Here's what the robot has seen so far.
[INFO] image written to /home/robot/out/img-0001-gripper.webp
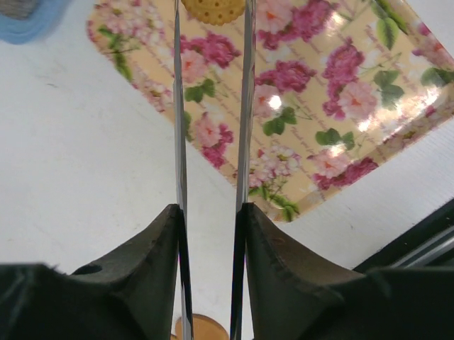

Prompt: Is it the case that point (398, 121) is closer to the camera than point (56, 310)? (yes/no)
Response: No

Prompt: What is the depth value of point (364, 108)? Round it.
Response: Approx. 28 centimetres

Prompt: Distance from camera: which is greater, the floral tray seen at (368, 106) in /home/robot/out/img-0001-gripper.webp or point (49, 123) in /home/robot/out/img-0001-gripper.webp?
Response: Point (49, 123) in /home/robot/out/img-0001-gripper.webp

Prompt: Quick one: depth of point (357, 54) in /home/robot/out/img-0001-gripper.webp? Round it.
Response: Approx. 26 centimetres

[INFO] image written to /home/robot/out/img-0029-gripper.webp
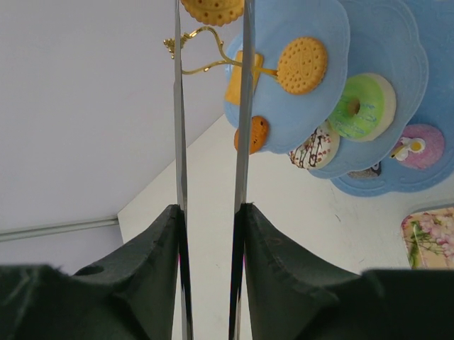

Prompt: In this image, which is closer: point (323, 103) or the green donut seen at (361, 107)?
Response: Point (323, 103)

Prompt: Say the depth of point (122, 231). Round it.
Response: Approx. 107 centimetres

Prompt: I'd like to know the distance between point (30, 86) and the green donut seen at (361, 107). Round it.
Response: Approx. 43 centimetres

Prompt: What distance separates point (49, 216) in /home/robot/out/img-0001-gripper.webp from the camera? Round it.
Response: Approx. 46 centimetres

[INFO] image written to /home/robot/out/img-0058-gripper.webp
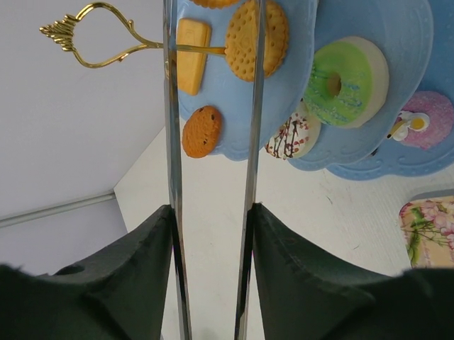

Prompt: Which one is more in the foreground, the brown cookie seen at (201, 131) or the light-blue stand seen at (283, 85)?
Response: The light-blue stand

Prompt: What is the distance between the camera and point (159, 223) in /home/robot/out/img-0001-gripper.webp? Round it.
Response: Approx. 11 centimetres

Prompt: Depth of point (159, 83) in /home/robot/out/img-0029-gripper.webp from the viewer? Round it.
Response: Approx. 51 centimetres

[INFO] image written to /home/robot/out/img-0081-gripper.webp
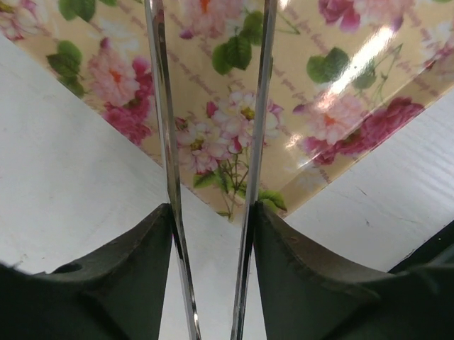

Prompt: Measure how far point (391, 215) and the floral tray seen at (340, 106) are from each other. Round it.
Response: Approx. 8 centimetres

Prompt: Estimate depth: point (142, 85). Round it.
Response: Approx. 18 centimetres

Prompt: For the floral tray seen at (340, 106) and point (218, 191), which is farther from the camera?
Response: Point (218, 191)

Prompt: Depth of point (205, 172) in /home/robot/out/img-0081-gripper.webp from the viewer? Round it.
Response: Approx. 20 centimetres

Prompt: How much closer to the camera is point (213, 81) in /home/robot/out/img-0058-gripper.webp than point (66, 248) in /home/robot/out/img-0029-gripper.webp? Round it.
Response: 76 centimetres

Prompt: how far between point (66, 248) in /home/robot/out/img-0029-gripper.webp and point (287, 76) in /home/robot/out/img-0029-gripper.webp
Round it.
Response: Approx. 99 centimetres

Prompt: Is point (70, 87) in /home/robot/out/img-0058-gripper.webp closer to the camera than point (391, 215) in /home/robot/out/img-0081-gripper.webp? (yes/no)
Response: No

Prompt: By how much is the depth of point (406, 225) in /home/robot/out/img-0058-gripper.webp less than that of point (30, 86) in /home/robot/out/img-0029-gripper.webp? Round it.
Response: 9 centimetres

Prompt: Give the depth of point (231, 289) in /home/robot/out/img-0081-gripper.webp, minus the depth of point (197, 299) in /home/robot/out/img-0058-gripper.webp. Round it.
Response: -50 centimetres

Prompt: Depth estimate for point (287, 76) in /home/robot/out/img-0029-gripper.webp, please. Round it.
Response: Approx. 27 centimetres

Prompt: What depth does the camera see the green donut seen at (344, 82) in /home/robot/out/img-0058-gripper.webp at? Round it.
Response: Approx. 22 centimetres

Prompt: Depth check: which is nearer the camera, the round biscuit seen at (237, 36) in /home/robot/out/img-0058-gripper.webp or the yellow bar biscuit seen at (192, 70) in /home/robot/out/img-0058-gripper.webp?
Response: The round biscuit

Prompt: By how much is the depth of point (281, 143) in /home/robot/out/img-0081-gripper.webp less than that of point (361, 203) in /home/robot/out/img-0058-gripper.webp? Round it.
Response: 20 centimetres

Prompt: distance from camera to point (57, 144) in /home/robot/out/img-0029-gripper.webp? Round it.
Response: Approx. 57 centimetres

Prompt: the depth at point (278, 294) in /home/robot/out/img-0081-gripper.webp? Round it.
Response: Approx. 9 centimetres

